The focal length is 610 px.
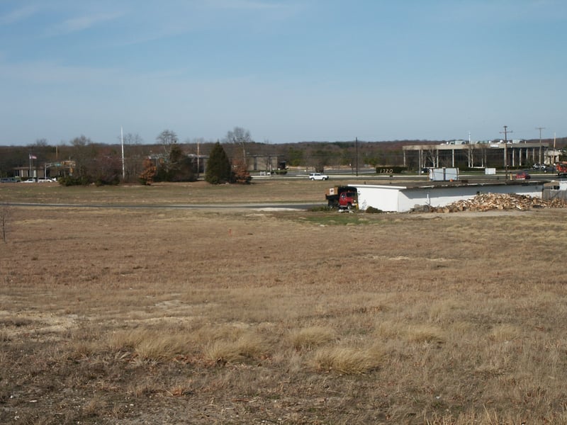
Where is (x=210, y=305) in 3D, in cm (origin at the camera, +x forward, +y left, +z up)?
(1342, 162, -205)

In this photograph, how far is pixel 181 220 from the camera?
4675cm

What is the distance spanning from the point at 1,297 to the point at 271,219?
3324 centimetres

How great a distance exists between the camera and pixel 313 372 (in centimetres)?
724

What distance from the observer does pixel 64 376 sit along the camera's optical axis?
6906mm

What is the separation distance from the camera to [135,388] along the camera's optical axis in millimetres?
6512

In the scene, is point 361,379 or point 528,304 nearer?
point 361,379

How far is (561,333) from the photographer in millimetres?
9430

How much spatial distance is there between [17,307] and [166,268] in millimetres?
9919

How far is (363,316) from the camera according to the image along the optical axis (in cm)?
1120

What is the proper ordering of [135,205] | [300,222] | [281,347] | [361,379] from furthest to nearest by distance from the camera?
[135,205] > [300,222] > [281,347] > [361,379]

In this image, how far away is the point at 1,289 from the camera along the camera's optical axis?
16.1 meters

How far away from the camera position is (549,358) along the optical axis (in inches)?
305

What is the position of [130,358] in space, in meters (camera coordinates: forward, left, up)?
(7.68, 1.93, -1.84)

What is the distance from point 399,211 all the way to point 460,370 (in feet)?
149

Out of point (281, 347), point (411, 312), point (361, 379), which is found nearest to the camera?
point (361, 379)

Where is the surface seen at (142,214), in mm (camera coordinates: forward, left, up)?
(51844, 11978, -151)

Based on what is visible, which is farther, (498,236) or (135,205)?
(135,205)

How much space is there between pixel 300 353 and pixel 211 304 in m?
5.94

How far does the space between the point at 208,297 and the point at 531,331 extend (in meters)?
7.83

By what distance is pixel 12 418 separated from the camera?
18.4ft

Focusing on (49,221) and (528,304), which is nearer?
(528,304)

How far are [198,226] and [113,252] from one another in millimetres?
15018
